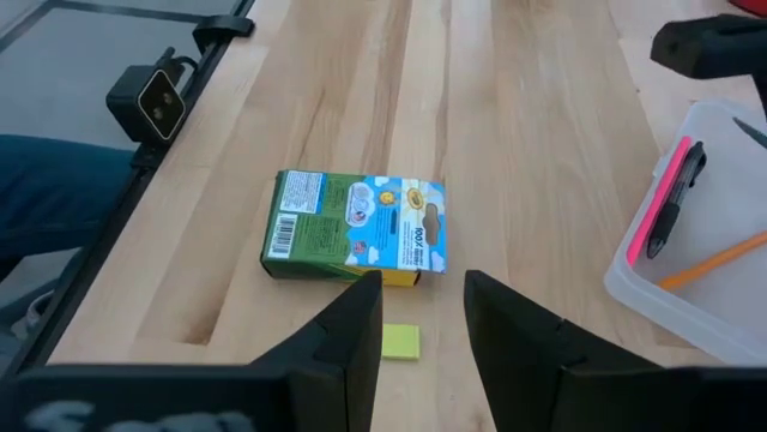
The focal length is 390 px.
Aligning the TCP with the black pen at [693, 163] requires a shift to the right.
Ignoring sideways offset, the small yellow eraser at [400, 348] is ahead of the fingertips along the tool axis by 9.8 centimeters.
For the fingertips to be even with the box at [355, 223], the arm must advance 14.2 centimeters.
To line the gripper up with the small yellow eraser at [400, 348], it should move 0.1 centimeters left and 10.1 centimeters down.
Horizontally, the box at [355, 223] is offset from the gripper to the left.
In the pointing direction, the distance still to close between the jaws and the black pen at [693, 163] is 20.5 centimeters.
